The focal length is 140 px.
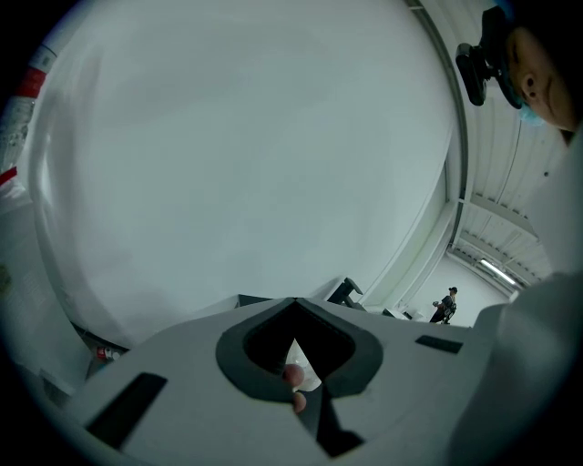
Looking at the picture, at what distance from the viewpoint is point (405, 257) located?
57.64 inches

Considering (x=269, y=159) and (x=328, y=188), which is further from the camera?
(x=328, y=188)

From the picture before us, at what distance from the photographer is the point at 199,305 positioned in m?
0.35

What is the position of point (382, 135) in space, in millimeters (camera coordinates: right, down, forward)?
(289, -313, 341)

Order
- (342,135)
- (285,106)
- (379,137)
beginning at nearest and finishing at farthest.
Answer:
(285,106) < (342,135) < (379,137)

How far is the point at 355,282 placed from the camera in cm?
65.8

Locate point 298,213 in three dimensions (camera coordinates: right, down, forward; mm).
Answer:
(16, -48, 351)

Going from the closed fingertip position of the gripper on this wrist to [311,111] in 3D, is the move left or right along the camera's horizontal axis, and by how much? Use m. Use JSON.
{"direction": "right", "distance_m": 0.036}

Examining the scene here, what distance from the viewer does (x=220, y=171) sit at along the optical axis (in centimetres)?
24.0

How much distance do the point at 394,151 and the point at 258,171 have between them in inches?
19.39

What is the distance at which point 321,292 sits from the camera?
1.841 ft

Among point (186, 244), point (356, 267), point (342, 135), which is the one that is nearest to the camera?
point (186, 244)

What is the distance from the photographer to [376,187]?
0.42m

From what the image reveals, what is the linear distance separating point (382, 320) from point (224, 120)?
0.34 metres

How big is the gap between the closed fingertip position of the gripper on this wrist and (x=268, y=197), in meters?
0.24

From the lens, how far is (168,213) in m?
0.23

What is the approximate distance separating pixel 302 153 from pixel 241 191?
6.32 inches

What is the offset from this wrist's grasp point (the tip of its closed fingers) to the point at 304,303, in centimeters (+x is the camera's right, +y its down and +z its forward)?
(0.1, 0.1, -1.3)

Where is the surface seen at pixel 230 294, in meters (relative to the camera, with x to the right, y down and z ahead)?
(-0.190, 0.191, 0.377)

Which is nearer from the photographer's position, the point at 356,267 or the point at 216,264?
the point at 216,264

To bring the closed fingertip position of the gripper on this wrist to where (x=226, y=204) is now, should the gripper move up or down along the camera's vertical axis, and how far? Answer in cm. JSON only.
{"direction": "up", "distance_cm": 11.2}

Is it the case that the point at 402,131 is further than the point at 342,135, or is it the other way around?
the point at 402,131

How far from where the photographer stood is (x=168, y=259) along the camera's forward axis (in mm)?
262

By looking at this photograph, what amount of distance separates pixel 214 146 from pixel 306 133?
0.20 metres

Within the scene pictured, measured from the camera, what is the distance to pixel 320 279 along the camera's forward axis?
51.5 centimetres

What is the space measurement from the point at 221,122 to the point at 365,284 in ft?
3.06

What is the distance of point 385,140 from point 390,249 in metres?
0.57
